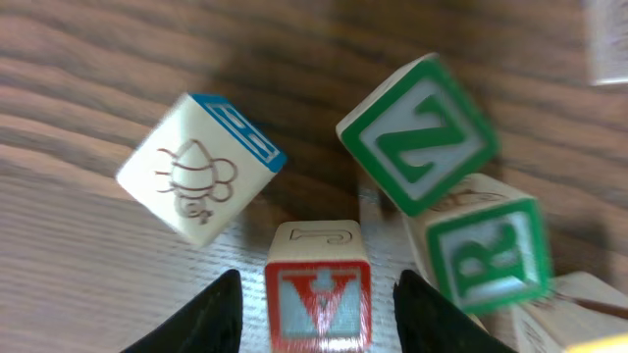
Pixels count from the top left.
Q: Which way should the small cube located at <572, 323> slide to reach the nearer side edge of the photo, left or right?
A: Right.
Q: False or true: from the camera, it is false that the small cube located at <572, 323> is right of the wooden block located at <317, 266>?
A: False.
Q: If detections are sorted by top-left-origin y in descending order, which comes first, the small cube located at <572, 323> or the wooden block located at <317, 266>?
A: The small cube.
